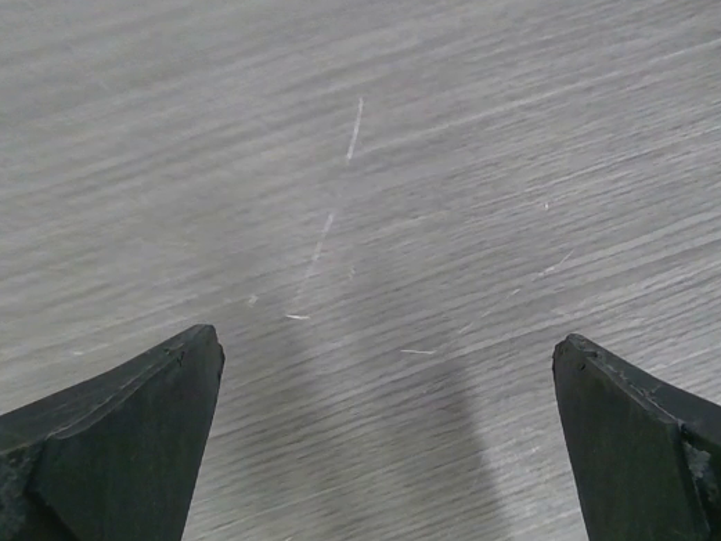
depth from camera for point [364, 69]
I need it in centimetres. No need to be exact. 26
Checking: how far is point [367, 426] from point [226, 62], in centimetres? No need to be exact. 17
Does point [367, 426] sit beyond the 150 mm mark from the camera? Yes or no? Yes.
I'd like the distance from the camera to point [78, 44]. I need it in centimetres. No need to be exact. 27
